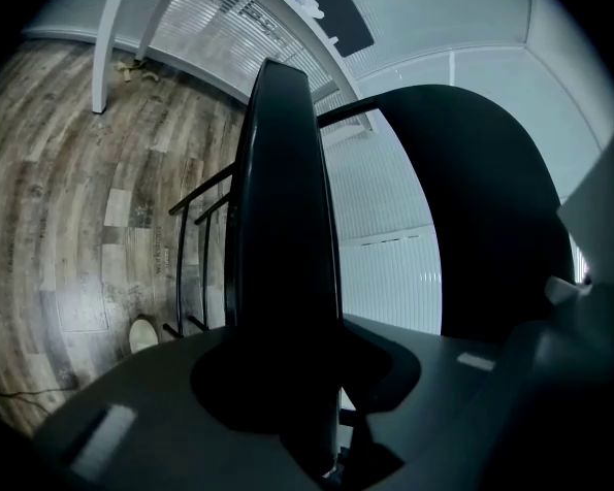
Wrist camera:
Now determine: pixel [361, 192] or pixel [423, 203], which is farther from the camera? Depth comparison of pixel [361, 192] and pixel [423, 203]: the farther is pixel [361, 192].
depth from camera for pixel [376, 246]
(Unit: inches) Pixel [376, 246] sits 30.0 inches from the camera.
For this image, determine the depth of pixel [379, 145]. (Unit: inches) The image puts pixel [379, 145] at a depth of 29.2 inches.
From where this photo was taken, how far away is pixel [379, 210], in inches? From the lens, pixel [379, 210] is about 29.7 inches away.
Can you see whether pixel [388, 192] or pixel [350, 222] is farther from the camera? As for pixel [388, 192] and pixel [350, 222], the farther away is pixel [350, 222].
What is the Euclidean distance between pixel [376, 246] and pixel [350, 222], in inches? The vector from pixel [376, 246] to pixel [350, 222] has a length of 7.7 inches.
